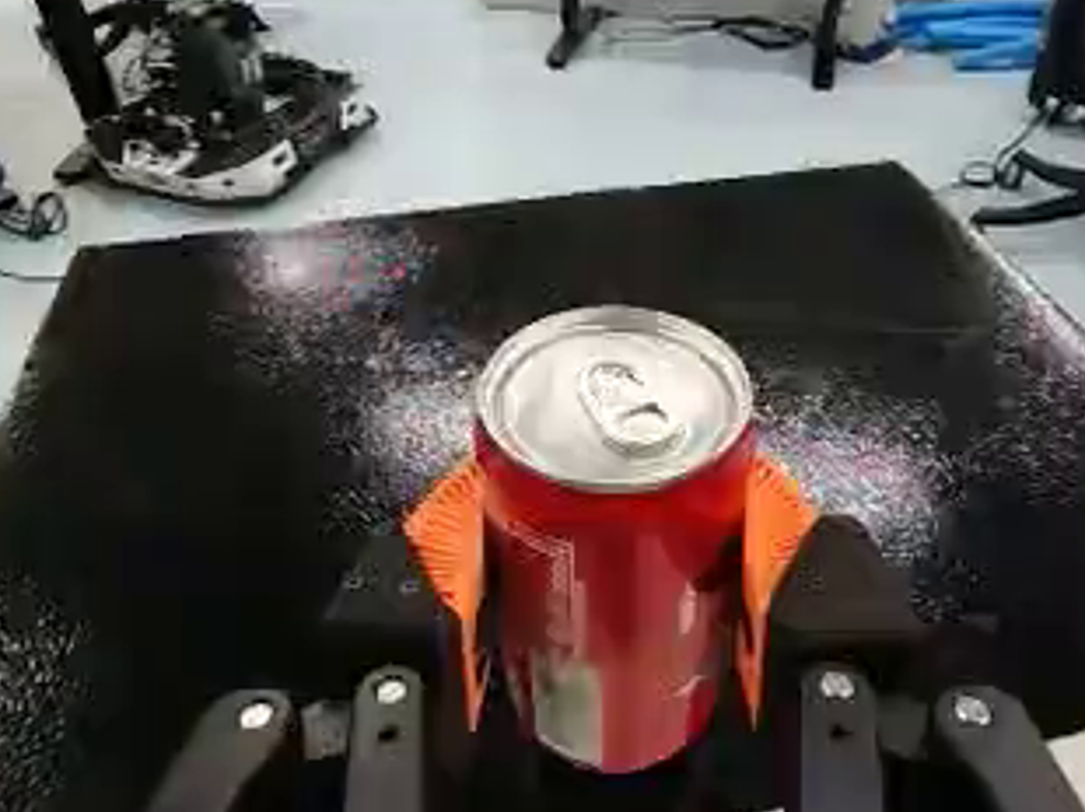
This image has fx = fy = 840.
**Question:** Determine whether the can is narrower than 3.2 cm. Yes or no?
**Answer:** no

**Question:** What is the longest measurement of the can? Tell me briefly.
**Answer:** In real life, the can is about 11.0 cm long.

**Question:** how far is it the fridge to the can
Answer in a sentence.
**Answer:** In the real scene, the fridge and the can are separated by 16.3 cm, point to point.

